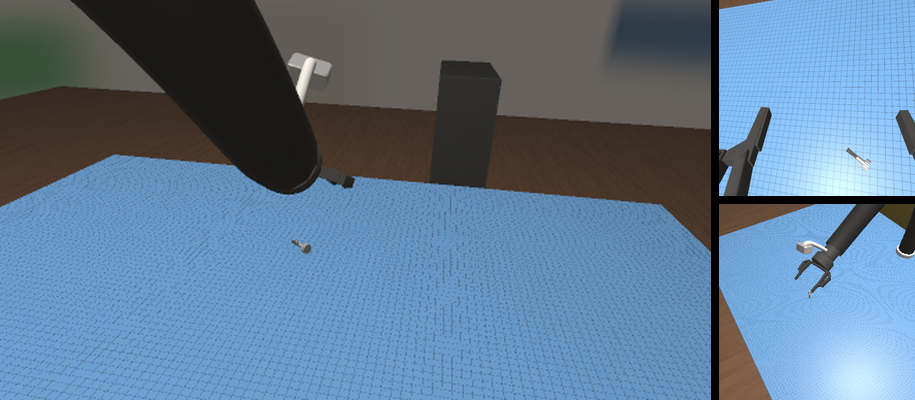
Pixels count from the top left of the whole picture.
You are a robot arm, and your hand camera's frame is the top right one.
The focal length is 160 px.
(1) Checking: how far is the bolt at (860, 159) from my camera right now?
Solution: 201 millimeters
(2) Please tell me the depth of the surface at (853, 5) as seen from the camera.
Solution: 290 millimeters
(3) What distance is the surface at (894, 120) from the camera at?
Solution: 213 millimeters
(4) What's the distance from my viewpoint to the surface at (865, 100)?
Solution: 232 millimeters
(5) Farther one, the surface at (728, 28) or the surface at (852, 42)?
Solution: The surface at (728, 28)
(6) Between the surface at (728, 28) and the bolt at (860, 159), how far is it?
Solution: 385 millimeters
